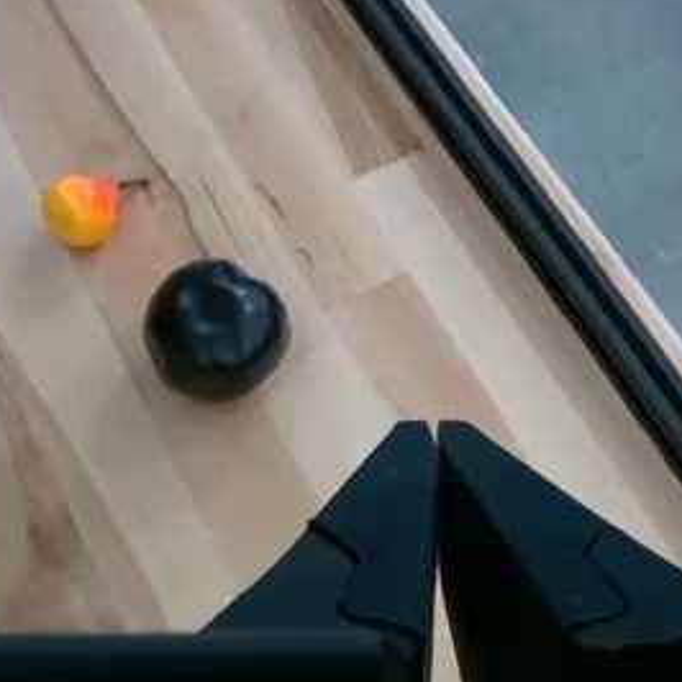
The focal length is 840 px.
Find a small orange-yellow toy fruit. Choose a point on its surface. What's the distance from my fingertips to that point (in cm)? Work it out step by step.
Where the fingertips would meet: pixel (454, 465), depth ≈ 10.9 cm
Small orange-yellow toy fruit: pixel (83, 196), depth ≈ 35.9 cm
Ahead = object depth − fingertip depth = 35.9 − 10.9 = 25.0 cm
Right of the fingertips ≈ -13.5 cm
Down from the fingertips ≈ -7.3 cm
Straight-line distance = √(ahead² + right² + down²) = √(25.0² + (-13.5)² + (-7.3)²) = 29.3 cm
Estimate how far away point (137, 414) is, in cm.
35.1
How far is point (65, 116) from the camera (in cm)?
40.6
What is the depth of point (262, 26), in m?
0.439
